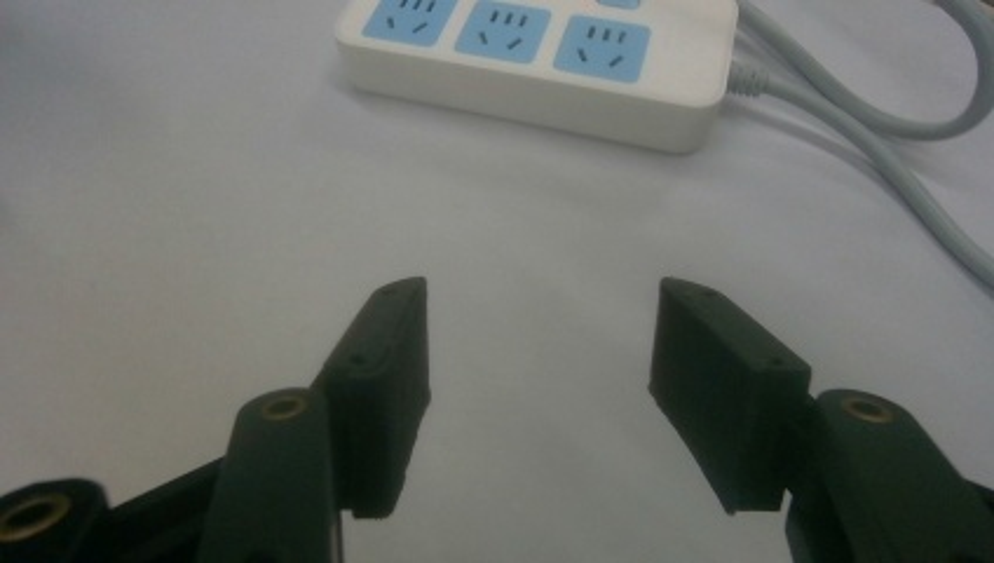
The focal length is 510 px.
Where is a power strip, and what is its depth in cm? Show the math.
Location: (606, 69)
Opposite edges: (348, 76), (725, 76)
Size in the image = 725 - 348 = 377 px
True size ≈ 16.2 cm
Depth = focal length × true size / size in the image = 510 × 16.2 / 377 = 21.9 cm
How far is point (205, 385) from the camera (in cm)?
18.5
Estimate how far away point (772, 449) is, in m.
0.072
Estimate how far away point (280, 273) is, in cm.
20.4
